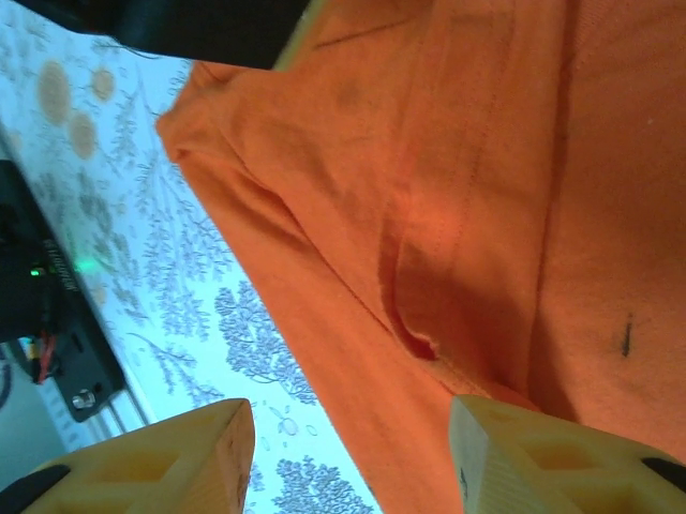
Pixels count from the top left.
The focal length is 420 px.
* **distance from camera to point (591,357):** 0.136m
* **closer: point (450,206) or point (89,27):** point (89,27)
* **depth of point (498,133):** 0.137m
